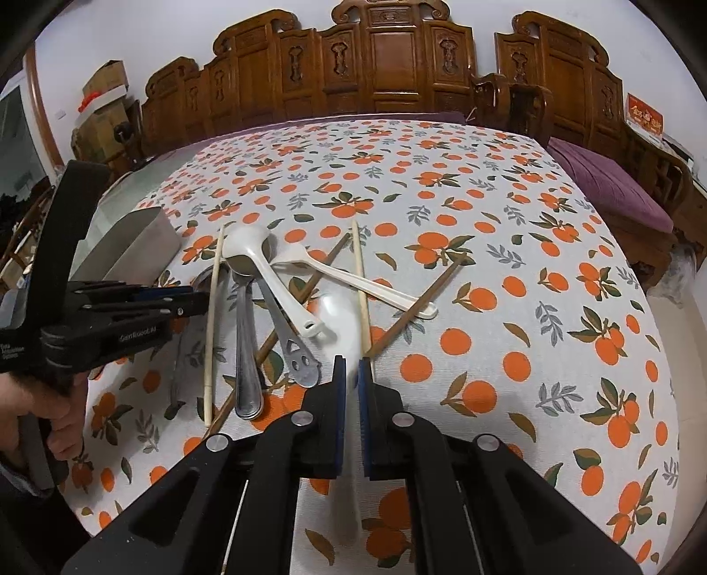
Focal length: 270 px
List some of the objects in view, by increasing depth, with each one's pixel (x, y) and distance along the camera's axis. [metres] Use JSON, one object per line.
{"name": "wooden chopstick", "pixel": [218, 422], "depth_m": 0.146}
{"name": "metal spoon", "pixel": [249, 400], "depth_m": 0.151}
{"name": "metal spoon", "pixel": [303, 369], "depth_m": 0.164}
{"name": "wooden chopstick", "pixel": [208, 376], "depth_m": 0.169}
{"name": "wooden chopstick", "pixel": [386, 339], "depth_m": 0.174}
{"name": "wooden chopstick", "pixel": [364, 316], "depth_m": 0.187}

